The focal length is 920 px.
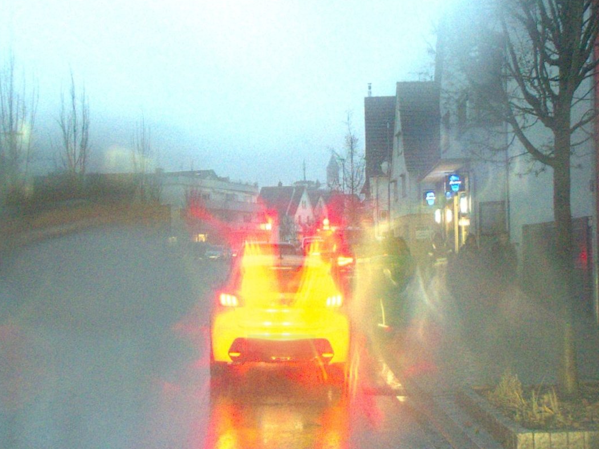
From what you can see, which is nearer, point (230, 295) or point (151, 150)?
point (230, 295)

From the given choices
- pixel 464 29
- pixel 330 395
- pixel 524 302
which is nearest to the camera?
pixel 464 29

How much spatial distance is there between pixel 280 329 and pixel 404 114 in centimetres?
4149

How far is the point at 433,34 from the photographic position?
8524 millimetres

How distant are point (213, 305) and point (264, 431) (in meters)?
1.47

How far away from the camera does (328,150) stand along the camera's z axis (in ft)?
117

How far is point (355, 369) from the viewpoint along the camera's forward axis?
34.6ft

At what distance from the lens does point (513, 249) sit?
18836 millimetres

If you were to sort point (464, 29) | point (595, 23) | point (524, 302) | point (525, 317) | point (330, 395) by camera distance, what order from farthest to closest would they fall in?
1. point (524, 302)
2. point (525, 317)
3. point (330, 395)
4. point (464, 29)
5. point (595, 23)

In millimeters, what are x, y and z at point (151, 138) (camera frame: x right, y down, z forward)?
(-6995, -3881, 43573)

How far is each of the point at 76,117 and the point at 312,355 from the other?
821 inches

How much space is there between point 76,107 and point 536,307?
1633cm

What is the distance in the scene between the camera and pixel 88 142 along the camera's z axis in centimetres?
2919

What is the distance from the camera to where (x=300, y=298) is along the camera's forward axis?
34.6ft

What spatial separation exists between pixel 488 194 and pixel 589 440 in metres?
21.5

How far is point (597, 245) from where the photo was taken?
16274 millimetres

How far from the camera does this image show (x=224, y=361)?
10.4 m

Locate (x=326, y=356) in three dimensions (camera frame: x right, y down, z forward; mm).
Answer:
(305, 1434, 10429)

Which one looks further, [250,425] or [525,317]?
[525,317]

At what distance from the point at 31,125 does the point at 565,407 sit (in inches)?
720

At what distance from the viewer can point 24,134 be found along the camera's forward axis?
2319 centimetres

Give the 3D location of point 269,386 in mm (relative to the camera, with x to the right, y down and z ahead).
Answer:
(-335, 1738, 10327)

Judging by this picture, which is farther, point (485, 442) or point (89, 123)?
point (89, 123)
